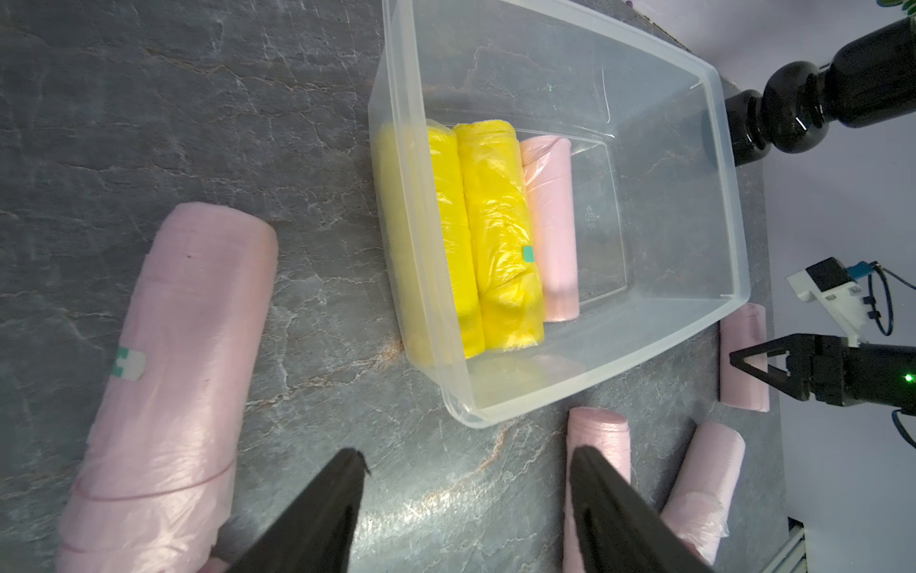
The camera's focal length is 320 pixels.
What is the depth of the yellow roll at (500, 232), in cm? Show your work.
Physical span: about 13.9 cm
Edges: (483, 121), (518, 347)
Apparent span = sqrt((518 - 483)^2 + (347 - 121)^2) = 229 px
Depth = focal length * physical span / apparent span = 320 * 13.9 / 229 = 19.4 cm
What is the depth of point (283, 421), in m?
0.181
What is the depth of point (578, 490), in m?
0.090
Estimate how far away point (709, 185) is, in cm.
28.4
